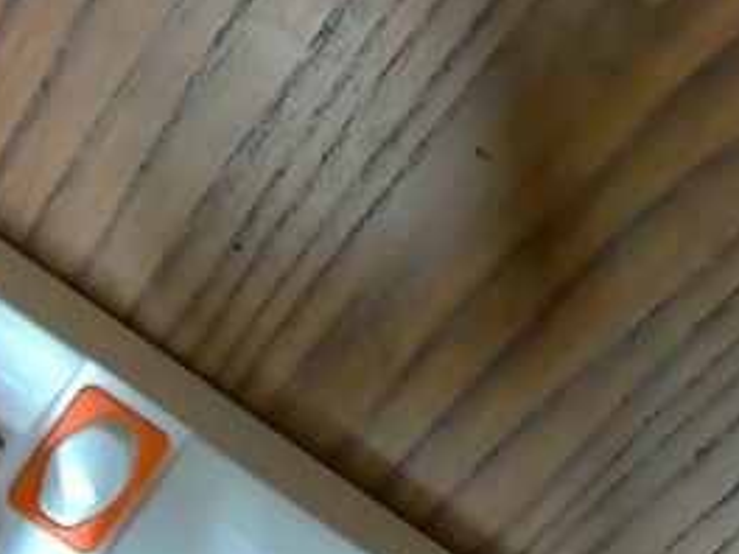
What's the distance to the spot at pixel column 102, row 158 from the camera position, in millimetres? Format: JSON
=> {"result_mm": 147}
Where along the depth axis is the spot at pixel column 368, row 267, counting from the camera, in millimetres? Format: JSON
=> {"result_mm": 146}
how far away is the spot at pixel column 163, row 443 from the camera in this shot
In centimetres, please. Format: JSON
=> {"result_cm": 13.5}
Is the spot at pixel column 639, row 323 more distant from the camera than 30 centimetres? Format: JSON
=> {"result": false}
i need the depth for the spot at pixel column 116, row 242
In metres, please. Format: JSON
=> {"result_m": 0.149}
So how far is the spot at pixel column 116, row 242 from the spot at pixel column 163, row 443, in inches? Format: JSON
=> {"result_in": 1.4}
